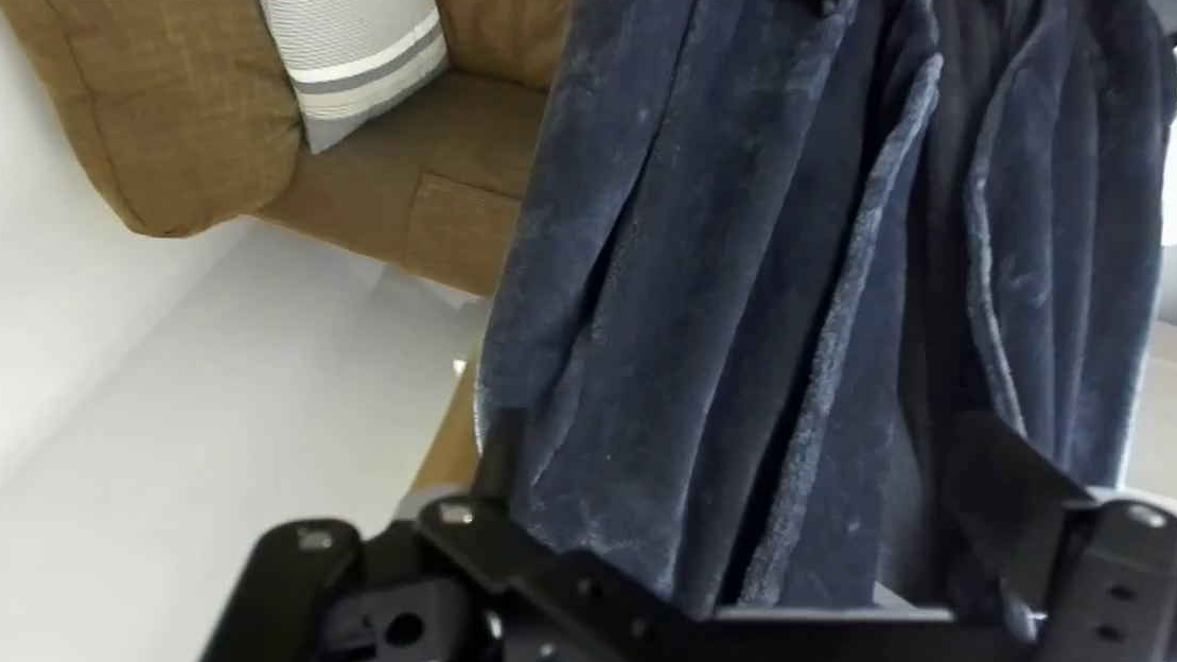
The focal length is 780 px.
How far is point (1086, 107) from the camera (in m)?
0.62
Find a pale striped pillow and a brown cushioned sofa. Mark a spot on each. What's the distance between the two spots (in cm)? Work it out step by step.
Pale striped pillow: at (354, 44), depth ≈ 121.2 cm
Brown cushioned sofa: at (173, 106), depth ≈ 115.7 cm
Gap across the image ≈ 27.7 cm
Depth gap = 121.2 − 115.7 = 5.5 cm
Distance = √(gap across the image² + depth gap²) = √(27.7² + 5.5²) = 28.2 cm
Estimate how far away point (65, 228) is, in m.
1.36
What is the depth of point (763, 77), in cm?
46.1
